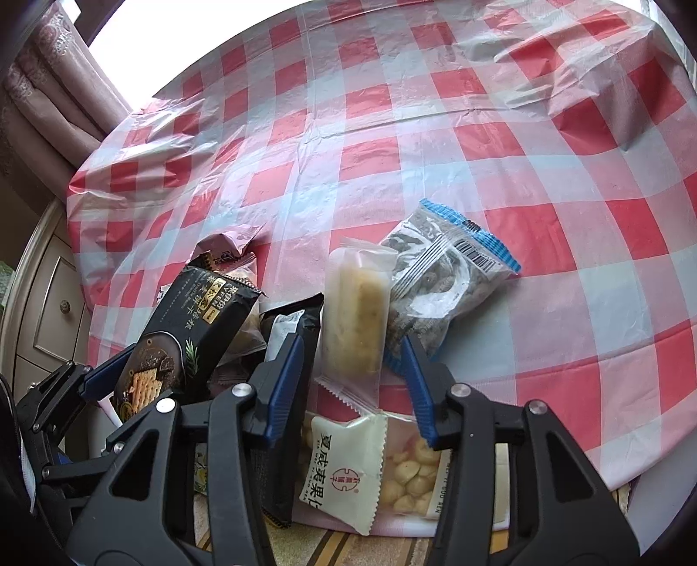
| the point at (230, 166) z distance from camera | 32.2cm. |
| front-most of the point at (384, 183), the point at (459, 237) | The point at (459, 237). |
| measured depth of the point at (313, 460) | 10.6cm. |
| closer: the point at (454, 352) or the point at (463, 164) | The point at (454, 352). |
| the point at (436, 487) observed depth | 8.9cm. |
